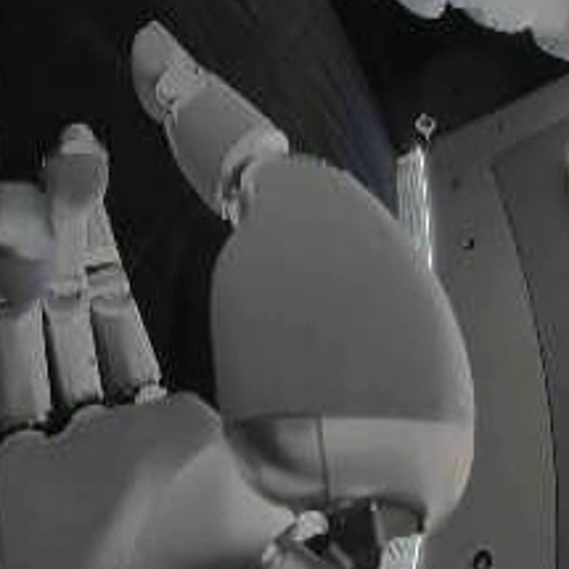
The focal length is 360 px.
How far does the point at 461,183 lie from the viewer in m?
3.041

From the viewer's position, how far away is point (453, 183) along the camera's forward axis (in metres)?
3.092

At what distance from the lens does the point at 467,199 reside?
2.954 m

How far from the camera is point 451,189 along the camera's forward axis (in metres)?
3.093
